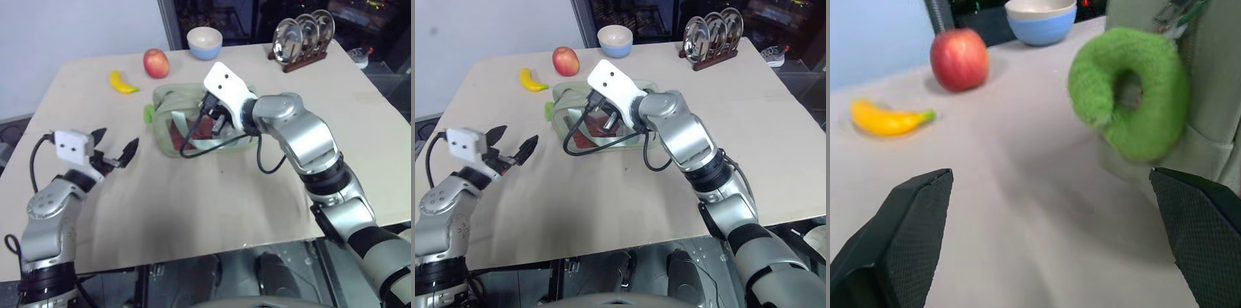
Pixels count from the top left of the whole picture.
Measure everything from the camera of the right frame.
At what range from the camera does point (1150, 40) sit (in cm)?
12.3

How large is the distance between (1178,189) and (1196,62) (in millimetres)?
66

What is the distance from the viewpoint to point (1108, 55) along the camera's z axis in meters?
0.13

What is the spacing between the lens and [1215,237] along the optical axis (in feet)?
0.23

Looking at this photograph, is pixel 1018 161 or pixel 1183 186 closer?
pixel 1183 186

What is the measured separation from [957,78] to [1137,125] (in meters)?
0.32

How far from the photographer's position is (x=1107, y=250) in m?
0.19

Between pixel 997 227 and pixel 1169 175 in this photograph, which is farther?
pixel 997 227

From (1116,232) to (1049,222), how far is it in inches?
1.86

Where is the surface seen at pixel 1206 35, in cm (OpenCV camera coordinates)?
(6.8, -4.7, 11.5)

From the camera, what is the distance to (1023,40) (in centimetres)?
52.7

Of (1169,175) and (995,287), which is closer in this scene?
(1169,175)

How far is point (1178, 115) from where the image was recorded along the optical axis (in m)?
0.13

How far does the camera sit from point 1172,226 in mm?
90

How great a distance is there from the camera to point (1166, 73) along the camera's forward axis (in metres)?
0.12

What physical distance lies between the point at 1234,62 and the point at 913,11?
75.1 cm

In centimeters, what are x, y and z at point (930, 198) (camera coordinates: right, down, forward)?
(-3.0, 1.3, 8.0)
